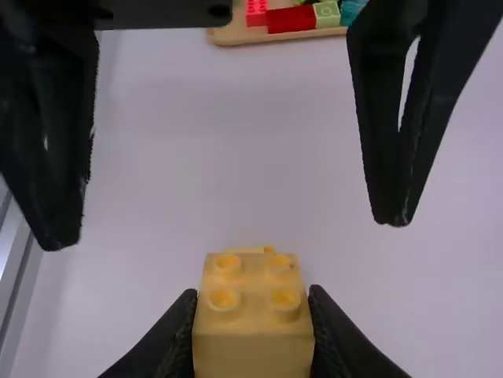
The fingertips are 7.5 in off the work surface.
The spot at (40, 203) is 9.0 in above the work surface.
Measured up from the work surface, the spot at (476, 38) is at 9.5 in.
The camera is 11.5 in above the work surface.
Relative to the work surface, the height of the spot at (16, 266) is 0.6 in.
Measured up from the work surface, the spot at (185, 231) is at 0.0 in.
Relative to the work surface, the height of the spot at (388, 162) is 8.2 in.
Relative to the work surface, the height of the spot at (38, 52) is 9.1 in.
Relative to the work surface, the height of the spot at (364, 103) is 8.2 in.
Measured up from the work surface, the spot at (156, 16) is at 8.8 in.
